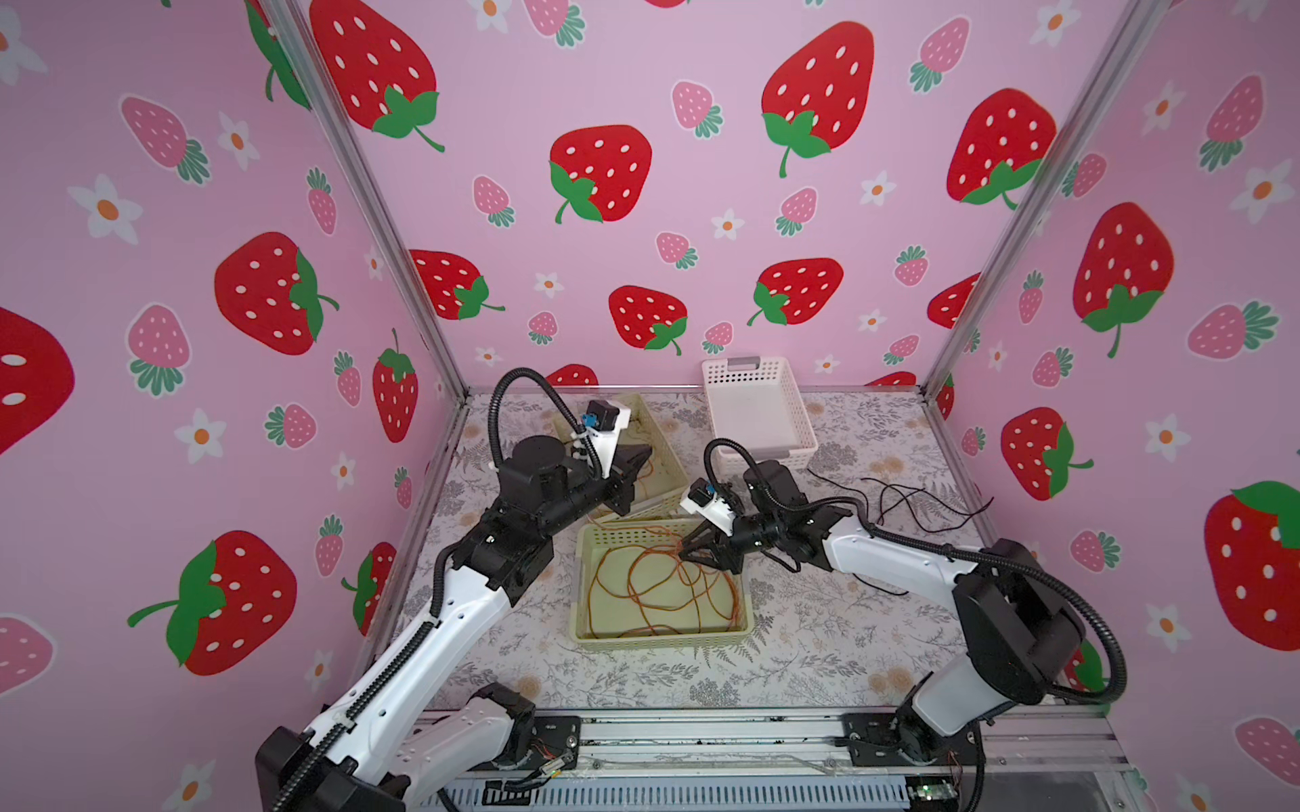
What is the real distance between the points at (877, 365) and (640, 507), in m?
0.71
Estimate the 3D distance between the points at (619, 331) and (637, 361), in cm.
8.5
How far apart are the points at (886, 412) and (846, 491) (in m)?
0.27
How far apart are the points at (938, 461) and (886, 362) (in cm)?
27.4
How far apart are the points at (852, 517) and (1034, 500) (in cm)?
51.6
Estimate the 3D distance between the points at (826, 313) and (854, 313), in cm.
6.8
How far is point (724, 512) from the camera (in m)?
0.75
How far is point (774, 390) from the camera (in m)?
1.24
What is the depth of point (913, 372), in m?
1.24
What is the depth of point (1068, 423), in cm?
84.6
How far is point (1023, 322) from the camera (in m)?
0.95
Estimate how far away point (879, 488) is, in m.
1.05
